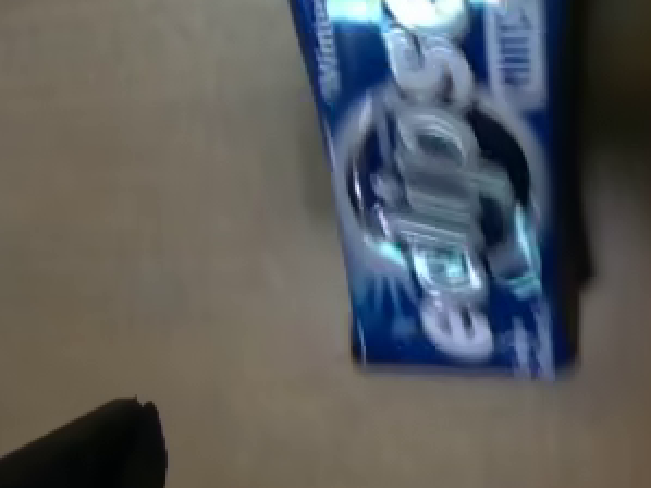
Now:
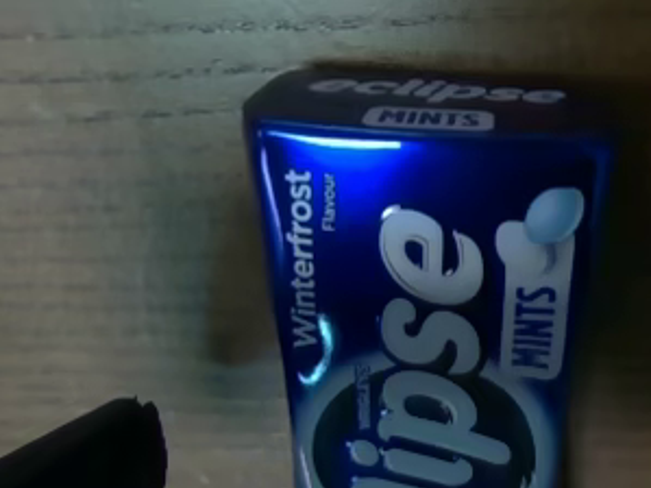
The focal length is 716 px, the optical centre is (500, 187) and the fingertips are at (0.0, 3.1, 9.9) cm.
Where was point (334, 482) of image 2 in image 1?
[368, 219]
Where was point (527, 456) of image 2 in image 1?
[524, 181]
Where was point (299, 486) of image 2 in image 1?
[341, 225]
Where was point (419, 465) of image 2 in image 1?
[434, 196]
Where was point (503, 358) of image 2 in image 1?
[493, 83]
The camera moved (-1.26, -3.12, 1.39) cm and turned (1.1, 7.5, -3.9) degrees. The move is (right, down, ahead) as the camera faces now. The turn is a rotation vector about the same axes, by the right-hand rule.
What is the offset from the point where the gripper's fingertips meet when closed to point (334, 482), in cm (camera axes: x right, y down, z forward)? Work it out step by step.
In image 1: (368, 219)
Lens distortion: small
Without the rotation = (368, 219) rotated by (-1.1, -7.5, 3.9) degrees = (266, 221)
Parallax in y = 221 − 482 = -261 px
Pixels from centre = 221 − 187 = 34 px
Depth = (focal length × move down − pixels from centre × move ahead) ÷ parallax = (716 × (-3.12) − 34 × 1.39) ÷ (-261) = (-2233.92 − 47.26) ÷ (-261) = -2281.18 ÷ (-261) = 8.7 cm
Right of the camera = (x − centre x) × depth ÷ focal length = (334 − 500) × 8.7 ÷ 716 = -2.0 cm
Down from the camera = (y − centre y) × depth ÷ focal length = (482 − 187) × 8.7 ÷ 716 = 3.6 cm
Offset = (right, down, depth) − fingertips = (-2.0, 3.6, 8.7) − (0.0, 3.1, 9.9) = (-2.0, 0.5, -1.2) cm
Between the fingers? maybe
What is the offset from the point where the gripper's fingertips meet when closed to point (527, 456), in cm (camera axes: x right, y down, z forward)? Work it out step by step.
In image 1: (524, 181)
Lens distortion: small
Without the rotation = (524, 181) rotated by (-1.1, -7.5, 3.9) degrees = (430, 193)
Parallax in y = 193 − 456 = -263 px
Pixels from centre = 193 − 187 = 6 px
Depth = (focal length × move down − pixels from centre × move ahead) ÷ parallax = (716 × (-3.12) − 6 × 1.39) ÷ (-263) = (-2233.92 − 8.34) ÷ (-263) = -2242.26 ÷ (-263) = 8.5 cm
Right of the camera = (x − centre x) × depth ÷ focal length = (527 − 500) × 8.5 ÷ 716 = 0.3 cm
Down from the camera = (y − centre y) × depth ÷ focal length = (456 − 187) × 8.5 ÷ 716 = 3.2 cm
Offset = (right, down, depth) − fingertips = (0.3, 3.2, 8.5) − (0.0, 3.1, 9.9) = (0.3, 0.1, -1.4) cm
Between the fingers? yes
